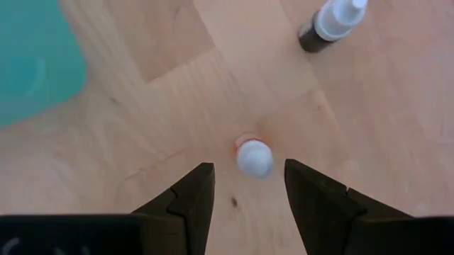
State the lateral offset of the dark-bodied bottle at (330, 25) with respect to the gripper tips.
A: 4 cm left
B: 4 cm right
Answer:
B: 4 cm right
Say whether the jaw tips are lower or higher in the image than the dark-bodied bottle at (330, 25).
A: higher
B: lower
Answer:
B: lower
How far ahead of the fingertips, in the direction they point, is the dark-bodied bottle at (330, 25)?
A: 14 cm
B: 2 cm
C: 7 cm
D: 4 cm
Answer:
B: 2 cm
